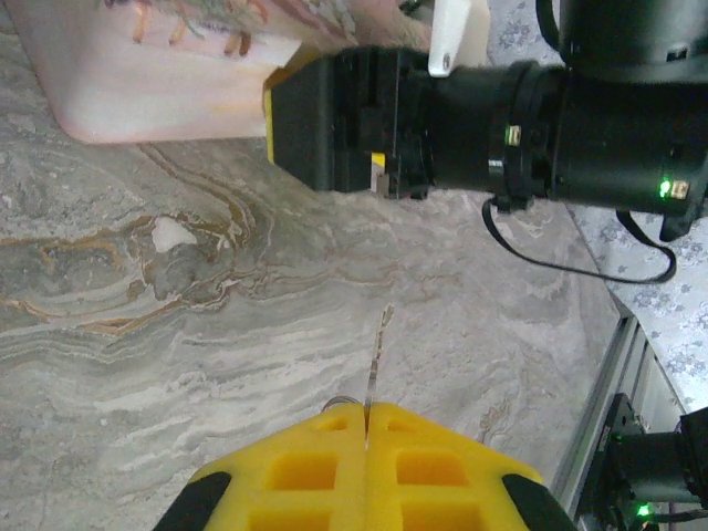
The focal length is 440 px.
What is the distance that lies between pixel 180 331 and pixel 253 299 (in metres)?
0.04

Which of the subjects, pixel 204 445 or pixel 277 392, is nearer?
pixel 204 445

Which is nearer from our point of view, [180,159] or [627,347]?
[180,159]

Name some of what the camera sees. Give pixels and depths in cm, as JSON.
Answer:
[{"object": "key", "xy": [376, 354], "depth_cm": 27.7}, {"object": "pink box", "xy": [167, 77], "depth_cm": 17.4}]

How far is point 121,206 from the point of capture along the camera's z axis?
0.20 metres

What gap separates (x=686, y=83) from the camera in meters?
0.13

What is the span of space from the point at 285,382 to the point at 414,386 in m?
0.10

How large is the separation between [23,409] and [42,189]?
0.294 ft

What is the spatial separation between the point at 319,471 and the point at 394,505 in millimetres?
20

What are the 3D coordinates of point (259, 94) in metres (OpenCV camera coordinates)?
(-0.049, -0.084, 0.212)

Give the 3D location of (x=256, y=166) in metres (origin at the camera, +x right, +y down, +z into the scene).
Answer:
(-0.063, -0.061, 0.266)

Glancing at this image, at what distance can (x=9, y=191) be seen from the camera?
173 mm

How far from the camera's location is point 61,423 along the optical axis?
15.9cm

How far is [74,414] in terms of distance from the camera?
6.40 inches

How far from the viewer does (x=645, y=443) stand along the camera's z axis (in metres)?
0.42

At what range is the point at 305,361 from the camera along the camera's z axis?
241 millimetres

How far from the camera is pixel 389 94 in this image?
0.17 m

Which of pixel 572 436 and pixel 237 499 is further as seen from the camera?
pixel 572 436
